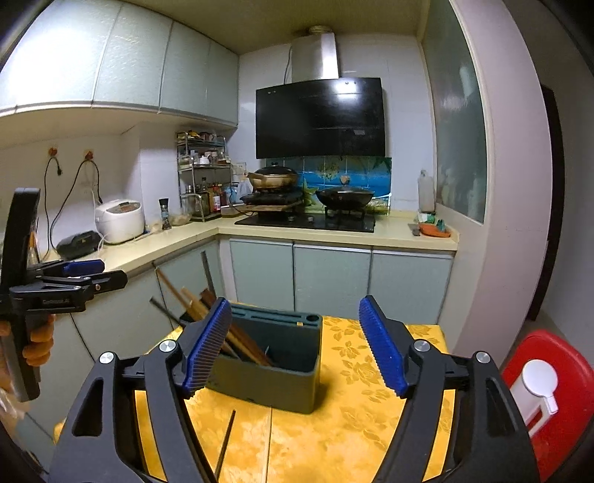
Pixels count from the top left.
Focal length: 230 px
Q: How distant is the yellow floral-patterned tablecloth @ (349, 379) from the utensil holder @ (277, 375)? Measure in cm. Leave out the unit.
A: 17.3
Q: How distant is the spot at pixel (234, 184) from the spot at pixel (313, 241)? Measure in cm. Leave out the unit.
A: 94.2
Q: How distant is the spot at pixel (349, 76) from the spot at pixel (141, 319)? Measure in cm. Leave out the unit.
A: 180.4
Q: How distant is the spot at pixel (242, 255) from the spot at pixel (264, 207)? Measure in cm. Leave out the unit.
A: 27.8
